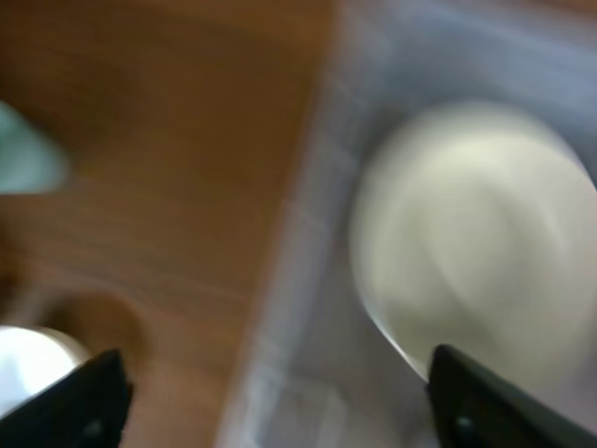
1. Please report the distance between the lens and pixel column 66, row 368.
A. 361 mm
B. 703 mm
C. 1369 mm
A.
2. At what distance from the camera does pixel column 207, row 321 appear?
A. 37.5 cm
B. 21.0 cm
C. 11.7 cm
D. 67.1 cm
A.
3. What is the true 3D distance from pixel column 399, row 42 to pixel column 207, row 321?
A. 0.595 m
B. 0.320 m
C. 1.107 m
B.
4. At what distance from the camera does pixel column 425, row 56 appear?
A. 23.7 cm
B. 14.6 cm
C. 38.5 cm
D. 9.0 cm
C.
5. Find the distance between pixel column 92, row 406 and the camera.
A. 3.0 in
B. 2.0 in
A.
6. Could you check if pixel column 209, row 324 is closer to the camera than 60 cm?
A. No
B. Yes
B.
